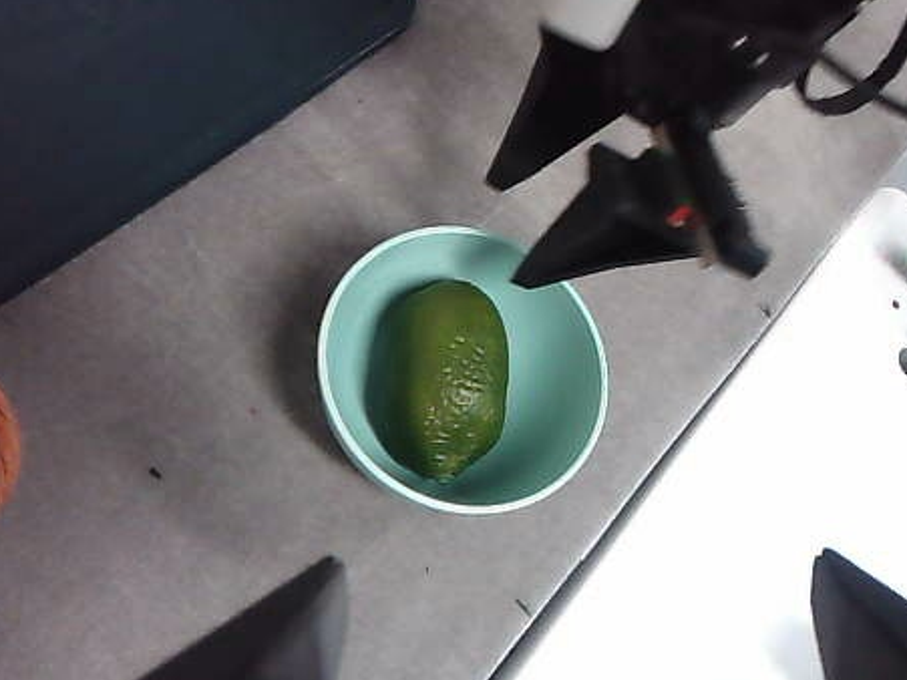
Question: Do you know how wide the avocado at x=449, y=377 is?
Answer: Around 5.8 centimeters across.

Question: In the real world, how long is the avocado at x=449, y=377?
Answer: I make the avocado at x=449, y=377 about 8.4 centimeters.

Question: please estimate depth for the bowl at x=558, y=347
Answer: Around 40.8 centimeters.

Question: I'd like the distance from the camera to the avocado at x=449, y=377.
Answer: Looks like 36.5 centimeters.

